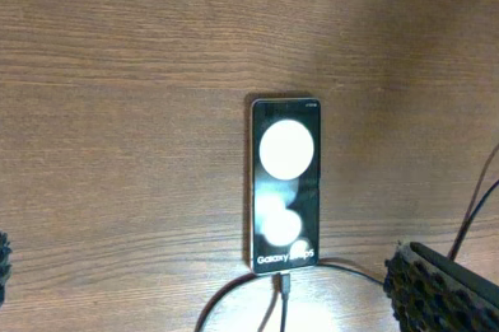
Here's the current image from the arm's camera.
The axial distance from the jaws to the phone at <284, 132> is 27 cm.
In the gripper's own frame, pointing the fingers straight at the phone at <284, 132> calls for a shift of 7 cm to the right and 11 cm down.
